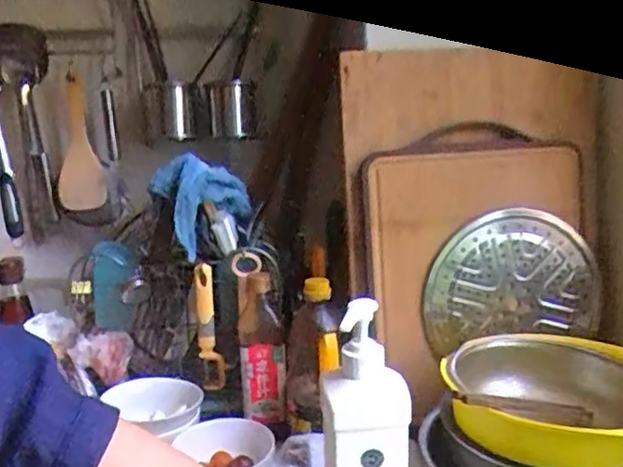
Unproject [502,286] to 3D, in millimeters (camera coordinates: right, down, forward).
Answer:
(264, 74, 852)

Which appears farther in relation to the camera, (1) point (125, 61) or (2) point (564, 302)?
(1) point (125, 61)

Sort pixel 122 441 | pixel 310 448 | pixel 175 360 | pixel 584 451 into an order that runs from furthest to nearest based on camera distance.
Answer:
1. pixel 175 360
2. pixel 310 448
3. pixel 584 451
4. pixel 122 441

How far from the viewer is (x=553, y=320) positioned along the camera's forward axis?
0.852m

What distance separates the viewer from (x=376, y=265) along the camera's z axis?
0.852 meters

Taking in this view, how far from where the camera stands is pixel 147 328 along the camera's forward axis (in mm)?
917

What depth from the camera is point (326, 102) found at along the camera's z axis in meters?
0.864

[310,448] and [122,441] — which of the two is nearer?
[122,441]

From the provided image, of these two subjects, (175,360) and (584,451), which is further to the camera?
(175,360)

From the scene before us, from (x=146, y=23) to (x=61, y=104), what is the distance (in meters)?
0.190

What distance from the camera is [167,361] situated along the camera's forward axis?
92.9 centimetres

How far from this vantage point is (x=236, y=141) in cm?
100.8

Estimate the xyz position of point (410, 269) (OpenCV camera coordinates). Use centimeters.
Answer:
(13.4, 4.8, 83.4)

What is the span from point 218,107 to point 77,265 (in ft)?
1.108

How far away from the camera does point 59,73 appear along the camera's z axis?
97.9 cm

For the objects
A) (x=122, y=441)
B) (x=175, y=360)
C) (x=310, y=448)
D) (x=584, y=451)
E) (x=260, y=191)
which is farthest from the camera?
(x=260, y=191)

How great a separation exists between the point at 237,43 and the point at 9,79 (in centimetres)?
35.7

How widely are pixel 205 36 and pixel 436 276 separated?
0.537m

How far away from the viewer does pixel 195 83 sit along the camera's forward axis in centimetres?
103.8

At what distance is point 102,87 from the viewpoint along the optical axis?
0.969m

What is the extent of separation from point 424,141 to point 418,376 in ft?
1.123

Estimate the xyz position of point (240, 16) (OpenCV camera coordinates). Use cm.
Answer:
(-11.2, -34.2, 96.7)

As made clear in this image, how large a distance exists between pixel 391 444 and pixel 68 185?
69.7 cm
